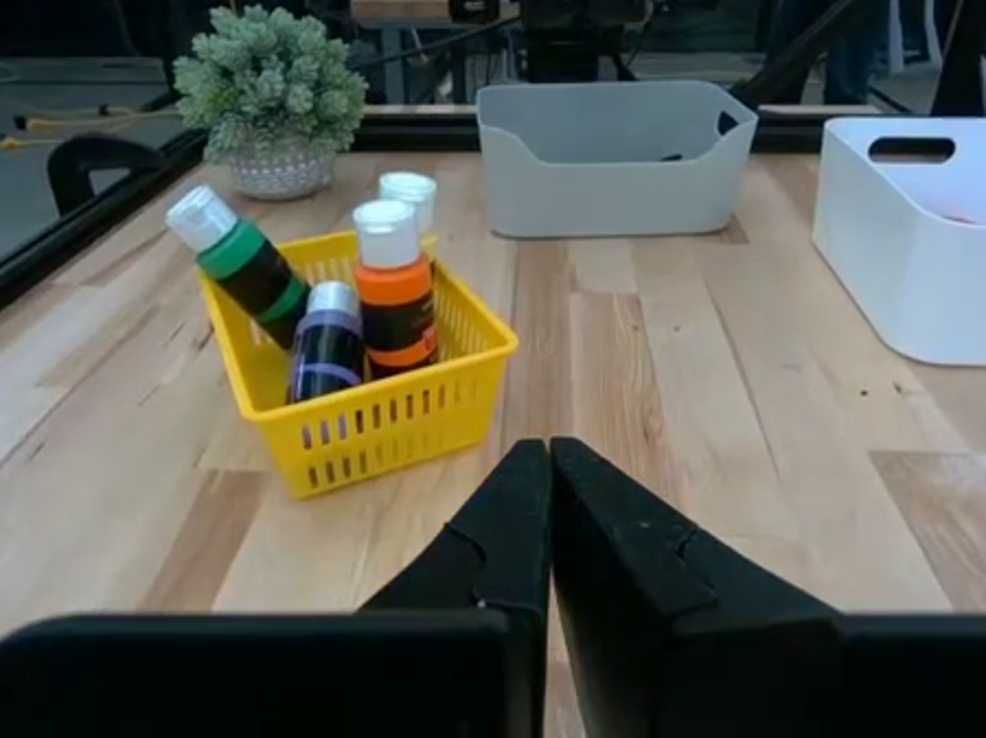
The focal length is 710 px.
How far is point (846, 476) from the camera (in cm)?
30.5
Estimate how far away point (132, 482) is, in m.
0.310
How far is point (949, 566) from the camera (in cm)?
26.3
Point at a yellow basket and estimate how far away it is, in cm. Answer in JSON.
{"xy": [360, 417], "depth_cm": 27.8}
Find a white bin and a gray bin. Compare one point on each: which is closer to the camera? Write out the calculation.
White bin: at (980, 301), depth ≈ 34.7 cm
Gray bin: at (614, 169), depth ≈ 48.9 cm
Compare the depths: 34.7 < 48.9
Closer: white bin
